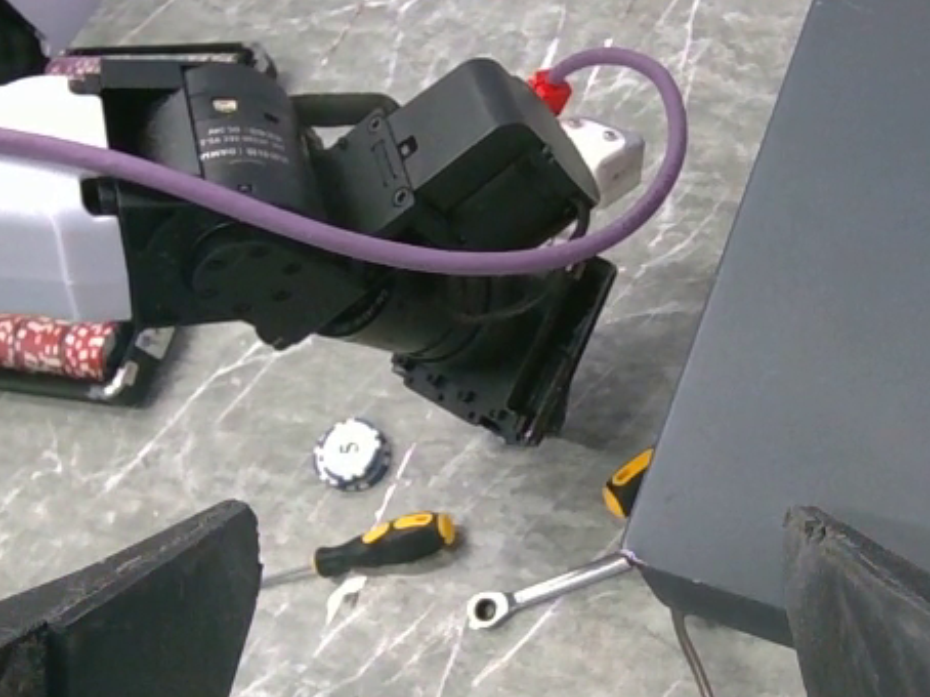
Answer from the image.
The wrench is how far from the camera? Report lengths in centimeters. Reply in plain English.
In this image, the depth of the wrench is roughly 48.9 cm.
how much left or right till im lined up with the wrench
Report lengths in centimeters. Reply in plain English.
For the fingers to line up with the wrench, the hand should shift 2.6 cm to the left.
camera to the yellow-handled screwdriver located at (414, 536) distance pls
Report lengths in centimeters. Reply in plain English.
The depth of the yellow-handled screwdriver located at (414, 536) is 49.2 cm.
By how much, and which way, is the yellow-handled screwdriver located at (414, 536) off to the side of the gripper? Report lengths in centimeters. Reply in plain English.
The sideways correction needed to align the end effector with the yellow-handled screwdriver located at (414, 536) is 6.9 cm to the left.
